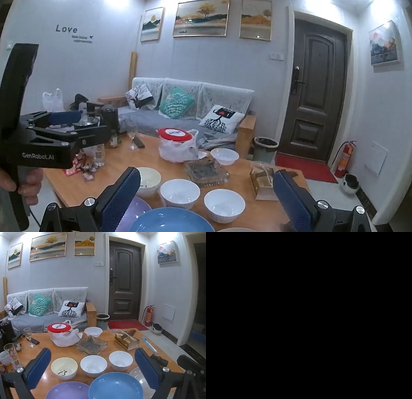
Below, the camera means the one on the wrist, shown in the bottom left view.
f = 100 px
Camera distance of the grey sofa located at (54, 313)?
[A] 6.3 m
[B] 3.2 m
[C] 12.4 m
[D] 1.6 m
Answer:
D
Camera distance of the blue plate located at (115, 392)?
[A] 0.4 m
[B] 0.6 m
[C] 0.3 m
[D] 0.8 m
Answer:
C
Camera distance of the spot at pixel (37, 260)?
[A] 0.8 m
[B] 0.5 m
[C] 1.5 m
Answer:
C
Camera distance of the spot at pixel (99, 281)?
[A] 1.1 m
[B] 0.6 m
[C] 3.3 m
[D] 1.9 m
Answer:
D
Camera distance of the spot at pixel (118, 249)?
[A] 1.9 m
[B] 3.8 m
[C] 1.0 m
[D] 0.5 m
Answer:
A
Camera distance of the spot at pixel (67, 364)?
[A] 0.9 m
[B] 0.4 m
Answer:
B
What's the z-distance of the spot at pixel (104, 307) from the camera?
[A] 3.2 m
[B] 2.1 m
Answer:
B
